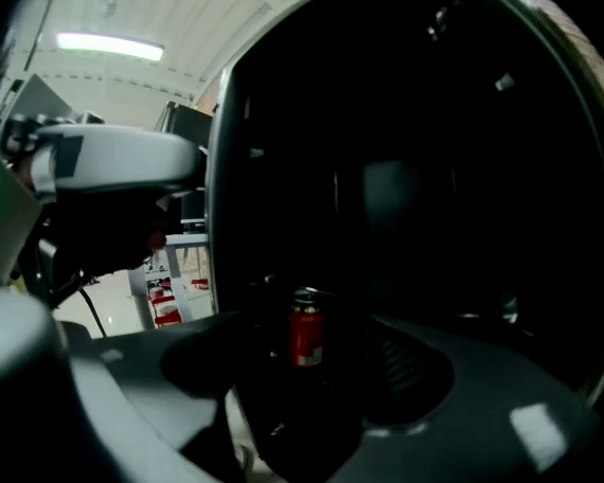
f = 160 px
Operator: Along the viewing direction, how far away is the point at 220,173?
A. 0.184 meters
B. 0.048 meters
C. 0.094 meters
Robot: A
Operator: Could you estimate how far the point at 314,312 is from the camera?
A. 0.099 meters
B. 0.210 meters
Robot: B
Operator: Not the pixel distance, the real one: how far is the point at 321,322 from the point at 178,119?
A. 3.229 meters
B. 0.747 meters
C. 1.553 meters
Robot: B
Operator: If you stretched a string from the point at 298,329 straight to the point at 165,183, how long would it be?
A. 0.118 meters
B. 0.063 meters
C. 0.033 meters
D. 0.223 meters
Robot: D
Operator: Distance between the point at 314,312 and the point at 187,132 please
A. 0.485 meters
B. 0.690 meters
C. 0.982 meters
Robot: B
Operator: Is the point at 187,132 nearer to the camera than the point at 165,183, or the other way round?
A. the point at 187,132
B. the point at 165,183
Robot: B
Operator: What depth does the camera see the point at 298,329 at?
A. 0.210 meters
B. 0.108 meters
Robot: A
